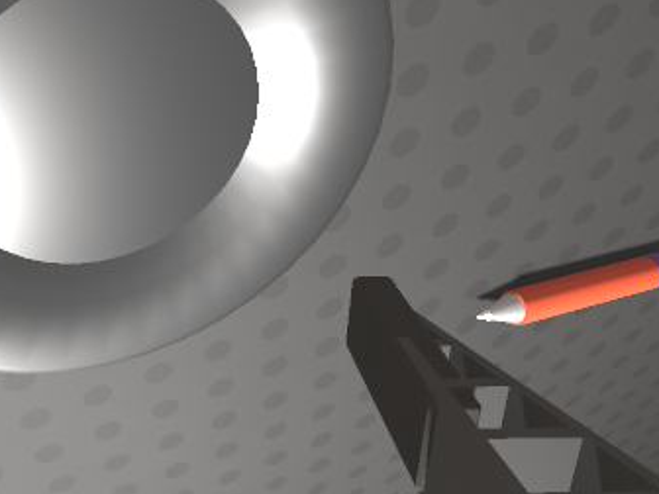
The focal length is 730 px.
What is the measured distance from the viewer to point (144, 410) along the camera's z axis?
1.049 ft

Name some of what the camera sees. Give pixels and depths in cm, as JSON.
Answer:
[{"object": "plate", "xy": [87, 91], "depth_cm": 19.9}, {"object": "marker", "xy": [581, 289], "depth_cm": 41.3}]

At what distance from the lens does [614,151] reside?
37.0 centimetres

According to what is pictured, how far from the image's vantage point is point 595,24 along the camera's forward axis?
30.4cm

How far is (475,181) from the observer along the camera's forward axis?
33.2 centimetres

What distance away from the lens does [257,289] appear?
27.5 cm

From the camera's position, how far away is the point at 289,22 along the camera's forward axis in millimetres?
216

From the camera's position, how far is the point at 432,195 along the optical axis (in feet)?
1.059

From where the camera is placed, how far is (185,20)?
20.2 cm
